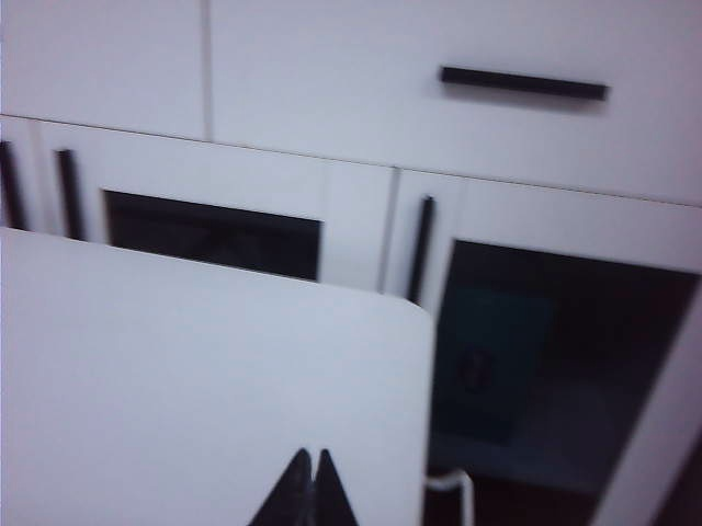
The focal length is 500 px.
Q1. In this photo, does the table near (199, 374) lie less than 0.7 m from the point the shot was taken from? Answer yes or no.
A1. Yes.

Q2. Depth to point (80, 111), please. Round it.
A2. 0.53 m.

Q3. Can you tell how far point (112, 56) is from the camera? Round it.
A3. 0.50 m.

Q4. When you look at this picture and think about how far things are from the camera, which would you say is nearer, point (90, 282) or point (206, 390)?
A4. Point (206, 390).

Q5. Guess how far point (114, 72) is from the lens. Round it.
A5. 0.51 m.

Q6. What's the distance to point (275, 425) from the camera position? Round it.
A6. 0.33 m.

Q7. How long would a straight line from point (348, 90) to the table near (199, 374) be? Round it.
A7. 0.29 m.

